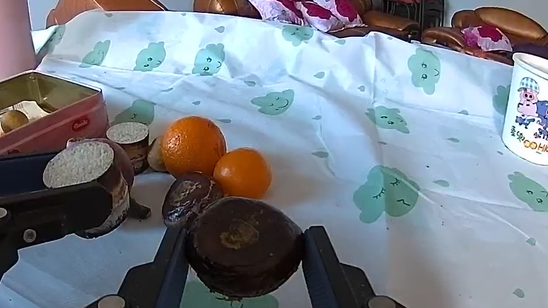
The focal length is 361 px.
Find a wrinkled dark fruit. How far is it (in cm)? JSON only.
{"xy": [190, 198], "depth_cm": 19.4}
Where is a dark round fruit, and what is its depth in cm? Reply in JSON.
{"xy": [243, 247], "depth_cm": 10.6}
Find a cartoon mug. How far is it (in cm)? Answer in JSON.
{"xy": [543, 109], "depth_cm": 25.6}
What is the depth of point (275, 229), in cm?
11.2
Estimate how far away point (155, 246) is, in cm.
19.3
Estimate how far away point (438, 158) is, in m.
0.28
